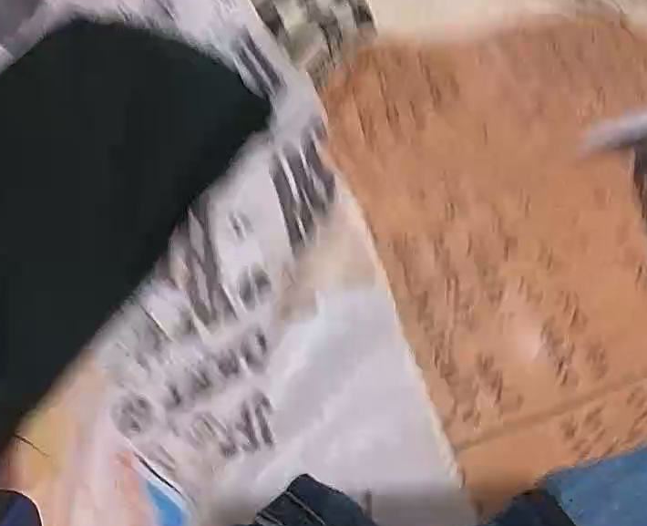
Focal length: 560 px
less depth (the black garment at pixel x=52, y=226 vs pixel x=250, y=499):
Pixel x=250, y=499.
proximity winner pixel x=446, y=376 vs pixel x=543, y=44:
Pixel x=446, y=376.
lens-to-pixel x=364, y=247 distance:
0.16 metres.
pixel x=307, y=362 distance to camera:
0.15 metres.
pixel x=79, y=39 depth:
0.29 metres.
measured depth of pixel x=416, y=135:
0.18 metres.
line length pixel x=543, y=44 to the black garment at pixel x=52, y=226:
0.23 metres.
